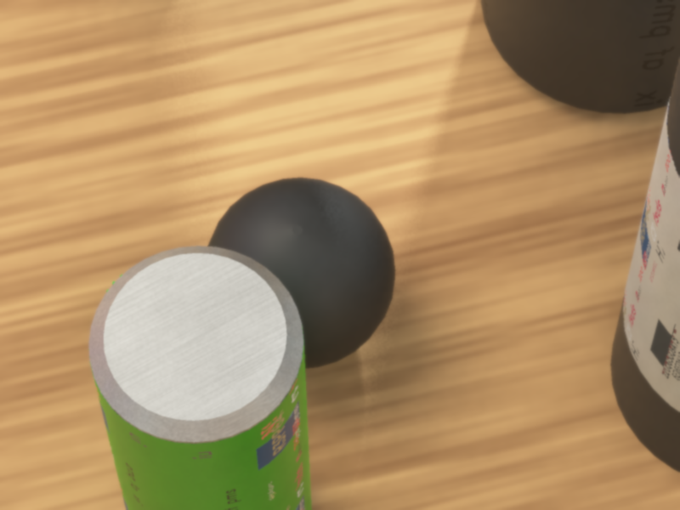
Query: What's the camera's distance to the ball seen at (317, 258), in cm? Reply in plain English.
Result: The camera sees the ball seen at (317, 258) at a depth of 69.9cm.
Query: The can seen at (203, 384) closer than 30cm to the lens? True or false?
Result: False.
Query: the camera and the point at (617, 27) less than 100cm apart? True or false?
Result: True.
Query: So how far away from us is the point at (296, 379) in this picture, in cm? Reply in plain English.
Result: The point at (296, 379) is at a depth of 60.2cm.
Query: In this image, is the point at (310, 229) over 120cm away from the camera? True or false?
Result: False.
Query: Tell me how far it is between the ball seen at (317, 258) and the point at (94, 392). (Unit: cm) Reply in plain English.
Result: The 3D distance between the ball seen at (317, 258) and the point at (94, 392) comes to 8.9cm.
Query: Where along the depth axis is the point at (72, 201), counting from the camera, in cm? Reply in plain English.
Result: The distance from the camera to the point at (72, 201) is 76.9cm.
